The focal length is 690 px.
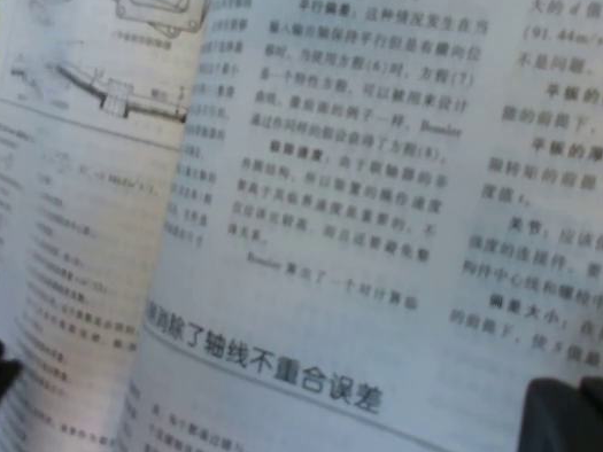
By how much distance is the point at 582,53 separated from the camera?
0.127 meters

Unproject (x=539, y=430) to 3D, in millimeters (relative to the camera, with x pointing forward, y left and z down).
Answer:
(106, -36, 31)

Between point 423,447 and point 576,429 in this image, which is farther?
point 423,447

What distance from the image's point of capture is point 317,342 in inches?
5.96

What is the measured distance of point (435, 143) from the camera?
5.52 inches

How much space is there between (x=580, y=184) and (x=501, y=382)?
0.039 meters

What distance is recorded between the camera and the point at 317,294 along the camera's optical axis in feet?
0.499

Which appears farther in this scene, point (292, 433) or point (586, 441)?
point (292, 433)

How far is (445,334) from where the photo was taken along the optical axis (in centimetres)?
13.7

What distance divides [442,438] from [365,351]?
23 millimetres

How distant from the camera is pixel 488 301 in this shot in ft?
0.435

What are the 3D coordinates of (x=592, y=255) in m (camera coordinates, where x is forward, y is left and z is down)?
(0.124, -0.051, 0.005)

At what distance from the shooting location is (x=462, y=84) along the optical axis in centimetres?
13.8

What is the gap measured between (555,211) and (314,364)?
0.059m

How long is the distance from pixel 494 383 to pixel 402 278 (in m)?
0.027

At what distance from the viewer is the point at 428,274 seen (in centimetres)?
13.9

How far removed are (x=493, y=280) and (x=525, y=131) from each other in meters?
0.029

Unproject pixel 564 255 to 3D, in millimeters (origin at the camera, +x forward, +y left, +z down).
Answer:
(126, -47, 5)

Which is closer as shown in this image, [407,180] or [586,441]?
[586,441]

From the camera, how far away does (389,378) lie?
0.142 meters
